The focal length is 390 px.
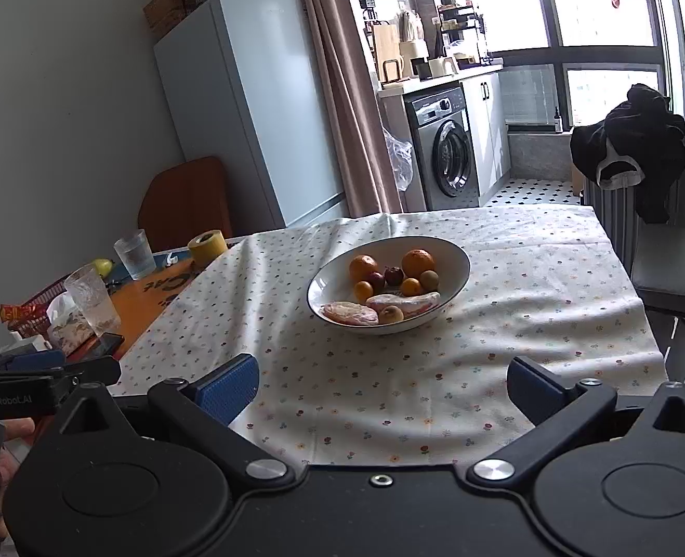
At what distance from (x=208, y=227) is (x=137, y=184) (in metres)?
0.43

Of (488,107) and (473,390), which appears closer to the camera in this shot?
(473,390)

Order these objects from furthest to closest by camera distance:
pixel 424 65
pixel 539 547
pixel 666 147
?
pixel 424 65, pixel 666 147, pixel 539 547

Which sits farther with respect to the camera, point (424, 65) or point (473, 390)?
point (424, 65)

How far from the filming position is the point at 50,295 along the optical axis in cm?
76.1

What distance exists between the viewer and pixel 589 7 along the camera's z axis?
1.77 metres

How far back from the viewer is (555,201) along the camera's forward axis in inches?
90.07

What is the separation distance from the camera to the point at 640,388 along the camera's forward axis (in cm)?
26.4

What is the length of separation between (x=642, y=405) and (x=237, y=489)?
9.0 centimetres

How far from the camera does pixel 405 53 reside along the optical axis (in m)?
2.04

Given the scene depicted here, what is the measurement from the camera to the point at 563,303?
1.302 feet

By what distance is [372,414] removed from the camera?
35.0cm

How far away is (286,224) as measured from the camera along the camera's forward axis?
1.34 metres

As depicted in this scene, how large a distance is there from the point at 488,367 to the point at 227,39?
3.936ft

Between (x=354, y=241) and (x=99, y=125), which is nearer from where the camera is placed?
(x=354, y=241)

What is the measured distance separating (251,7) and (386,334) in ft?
3.96

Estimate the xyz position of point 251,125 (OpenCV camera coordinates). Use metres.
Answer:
(-0.304, -0.492, 1.174)

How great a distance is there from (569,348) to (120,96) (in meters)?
1.67

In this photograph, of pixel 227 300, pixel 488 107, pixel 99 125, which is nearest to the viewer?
pixel 227 300

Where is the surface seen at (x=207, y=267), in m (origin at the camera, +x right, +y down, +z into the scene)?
(-0.266, -0.020, 0.733)

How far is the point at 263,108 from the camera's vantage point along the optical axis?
3.901ft

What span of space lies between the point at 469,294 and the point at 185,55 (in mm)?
1342

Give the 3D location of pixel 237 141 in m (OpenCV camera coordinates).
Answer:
(-0.373, -0.468, 1.254)
